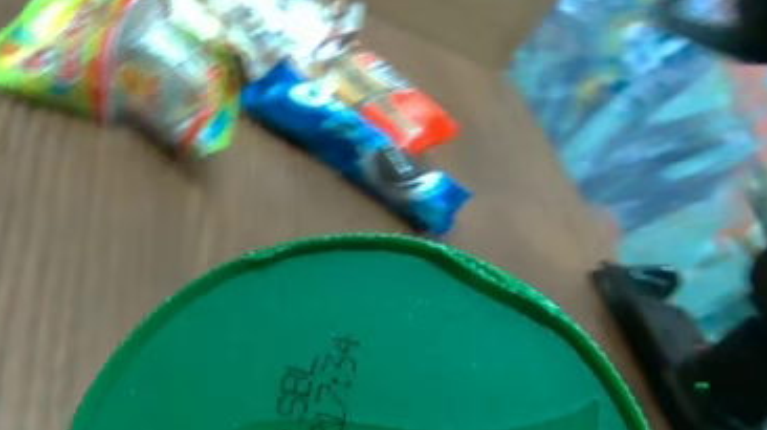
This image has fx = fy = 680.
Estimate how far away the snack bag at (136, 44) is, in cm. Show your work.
True size ≈ 14.2 cm
Endpoints: (25, 6), (235, 78)
Size in the image = √((235 − 25)² + (78 − 6)²) = 222 px
Depth = focal length × true size / size in the image = 680 × 14.2 / 222 = 43.5 cm
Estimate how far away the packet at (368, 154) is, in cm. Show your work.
True size ≈ 18.4 cm
Endpoints: (258, 80), (456, 214)
Size in the image = √((456 − 258)² + (214 − 80)²) = 239 px
Depth = focal length × true size / size in the image = 680 × 18.4 / 239 = 52.4 cm
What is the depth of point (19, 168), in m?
0.387
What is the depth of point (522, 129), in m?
0.797
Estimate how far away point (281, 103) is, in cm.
52.0
